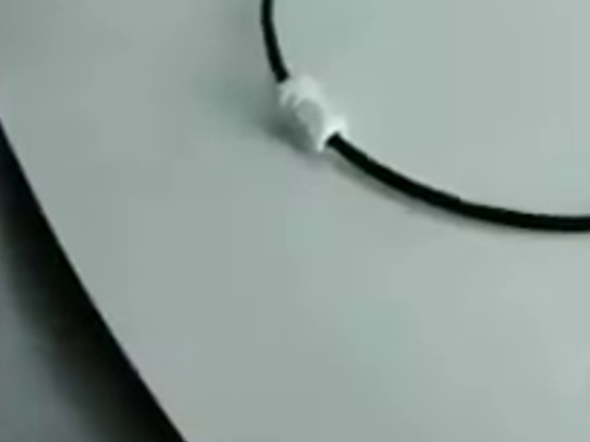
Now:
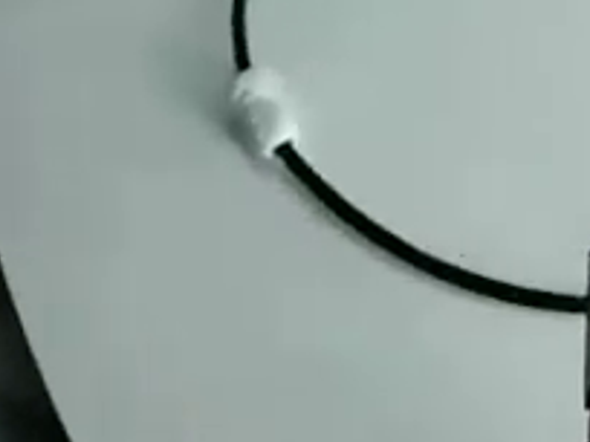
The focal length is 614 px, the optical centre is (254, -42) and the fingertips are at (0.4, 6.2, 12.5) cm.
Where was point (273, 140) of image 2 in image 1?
[323, 134]
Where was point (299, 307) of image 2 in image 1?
[371, 272]
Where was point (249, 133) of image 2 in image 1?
[300, 133]
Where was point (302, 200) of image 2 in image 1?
[356, 181]
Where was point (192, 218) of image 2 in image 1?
[260, 213]
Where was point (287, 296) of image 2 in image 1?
[359, 264]
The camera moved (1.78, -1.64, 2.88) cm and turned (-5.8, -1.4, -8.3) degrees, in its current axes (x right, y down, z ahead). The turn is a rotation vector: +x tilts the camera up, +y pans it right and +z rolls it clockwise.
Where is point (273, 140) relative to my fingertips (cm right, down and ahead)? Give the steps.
Same point in image 1: (323, 134)
Lens distortion: small
Without the rotation = (323, 134) rotated by (5.8, 1.4, 8.3) degrees = (315, 78)
Shift in y = 78 - 140 = -62 px
Pixels from centre = 78 - (-42) = 120 px
Depth = (focal length · move down - pixels from centre · move ahead) / shift = (614 · (-1.64) - 120 · 2.88) / (-62) = (-1006.96 - 345.6) / (-62) = -1352.56 / (-62) = 21.8 cm
Right of the camera ≈ 0.7 cm
Down from the camera ≈ 6.7 cm
From the fingertips = (right, down, depth) - fingertips = (0.7, 6.7, 21.8) - (0.4, 6.2, 12.5) = (0.3, 0.5, 9.3) cm
Between the fingers? no
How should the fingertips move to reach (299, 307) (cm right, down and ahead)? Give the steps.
Same point in image 1: (371, 272)
Lens distortion: significant, but it mostly cancels in the depth
Without the rotation = (371, 272) rotated by (5.8, 1.4, 8.3) degrees = (341, 212)
Shift in y = 212 - 307 = -95 px
Pixels from centre = 212 - (-42) = 254 px
Depth = (focal length · move down - pixels from centre · move ahead) / shift = (614 · (-1.64) - 254 · 2.88) / (-95) = (-1006.96 - 731.52) / (-95) = -1738.48 / (-95) = 18.3 cm
Right of the camera ≈ 1.5 cm
Down from the camera ≈ 11.8 cm
From the fingertips = (right, down, depth) - fingertips = (1.5, 11.8, 18.3) - (0.4, 6.2, 12.5) = (1.1, 5.6, 5.8) cm
Between the fingers? no
